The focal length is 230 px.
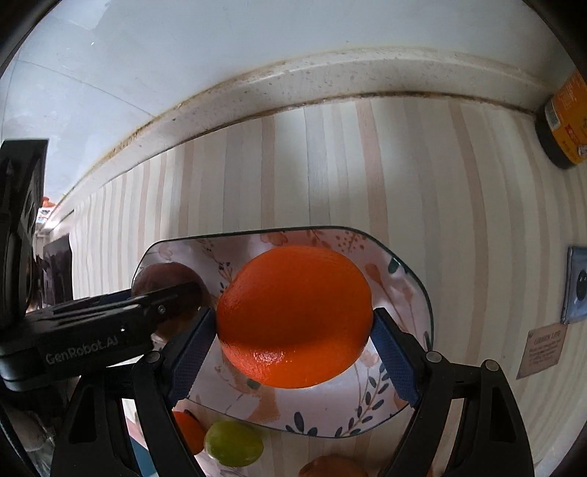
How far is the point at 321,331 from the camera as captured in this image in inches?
3.42

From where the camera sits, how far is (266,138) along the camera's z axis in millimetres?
180

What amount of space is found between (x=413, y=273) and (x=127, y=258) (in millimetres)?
315

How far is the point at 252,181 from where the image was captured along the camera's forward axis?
18.3 cm

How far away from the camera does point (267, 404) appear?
6.18 inches

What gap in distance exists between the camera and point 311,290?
0.092 metres

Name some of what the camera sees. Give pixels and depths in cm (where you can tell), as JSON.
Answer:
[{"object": "card", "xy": [541, 349]}, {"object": "large orange", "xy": [294, 316], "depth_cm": 8.8}]

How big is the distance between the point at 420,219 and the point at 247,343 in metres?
0.134

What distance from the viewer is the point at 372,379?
5.37 inches

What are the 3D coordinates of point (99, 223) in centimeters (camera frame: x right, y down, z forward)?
(-32.9, -4.5, 28.4)

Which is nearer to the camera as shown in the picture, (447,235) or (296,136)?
(447,235)

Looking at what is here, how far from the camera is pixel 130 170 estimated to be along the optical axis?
0.823ft

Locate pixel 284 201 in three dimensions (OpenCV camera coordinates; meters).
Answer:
(-0.006, -0.036, 0.173)

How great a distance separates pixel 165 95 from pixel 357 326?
0.759 feet

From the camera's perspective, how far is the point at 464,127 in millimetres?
124

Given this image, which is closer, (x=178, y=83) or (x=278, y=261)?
(x=278, y=261)

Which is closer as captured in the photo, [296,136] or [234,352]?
[234,352]

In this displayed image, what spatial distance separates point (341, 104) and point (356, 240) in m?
0.118
